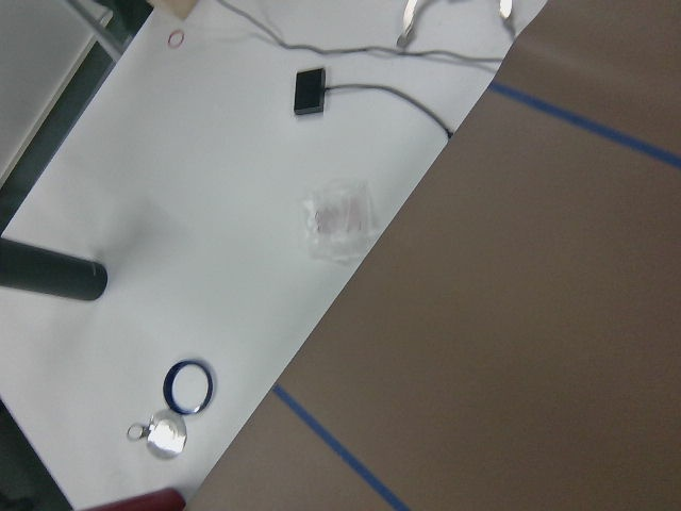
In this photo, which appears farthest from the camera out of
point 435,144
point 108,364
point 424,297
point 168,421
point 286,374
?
point 108,364

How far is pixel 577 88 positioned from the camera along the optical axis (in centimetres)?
46.2

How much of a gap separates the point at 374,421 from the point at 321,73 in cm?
48.9

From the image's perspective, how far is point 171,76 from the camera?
845mm

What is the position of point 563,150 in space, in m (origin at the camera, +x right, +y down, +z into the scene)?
(0.206, -0.099, 0.456)

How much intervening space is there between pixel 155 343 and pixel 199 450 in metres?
0.173

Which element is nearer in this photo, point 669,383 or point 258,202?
point 669,383

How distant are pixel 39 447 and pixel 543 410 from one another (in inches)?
30.34

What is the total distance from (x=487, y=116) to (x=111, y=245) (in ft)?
2.069

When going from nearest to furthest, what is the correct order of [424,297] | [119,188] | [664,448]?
[664,448], [424,297], [119,188]

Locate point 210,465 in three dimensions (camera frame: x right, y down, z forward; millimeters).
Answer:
(-172, 274, 650)

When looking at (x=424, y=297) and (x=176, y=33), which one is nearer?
(x=424, y=297)

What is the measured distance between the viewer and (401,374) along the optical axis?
473 millimetres

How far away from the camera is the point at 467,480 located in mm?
433

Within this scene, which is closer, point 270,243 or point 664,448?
point 664,448

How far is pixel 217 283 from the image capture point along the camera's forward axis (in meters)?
0.714

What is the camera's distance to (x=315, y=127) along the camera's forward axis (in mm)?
703

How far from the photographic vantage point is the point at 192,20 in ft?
2.807

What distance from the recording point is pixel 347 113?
0.687m

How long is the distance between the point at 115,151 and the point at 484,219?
674mm

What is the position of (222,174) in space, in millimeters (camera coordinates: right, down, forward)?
(-180, -128, 754)

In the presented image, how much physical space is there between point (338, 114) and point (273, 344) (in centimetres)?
32.9

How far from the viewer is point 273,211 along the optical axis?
70.1 cm
